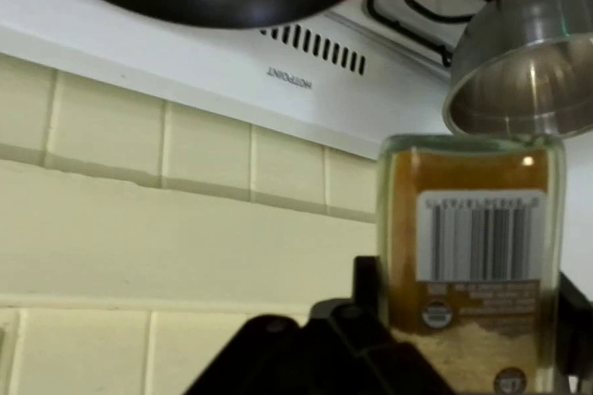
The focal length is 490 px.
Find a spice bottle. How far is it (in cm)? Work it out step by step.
Pixel: (471, 188)
Endpoints: (381, 261), (558, 266)
Size in the image = √((558 - 381)² + (266 - 261)²) = 177 px
Real size ≈ 5.0 cm
Depth = focal length · real size / size in the image = 490 · 5.0 / 177 = 13.8 cm
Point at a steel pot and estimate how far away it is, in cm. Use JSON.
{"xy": [556, 64], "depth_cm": 43.9}
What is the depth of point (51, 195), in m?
0.342
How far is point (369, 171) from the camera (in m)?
0.556
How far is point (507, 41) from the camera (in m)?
0.354
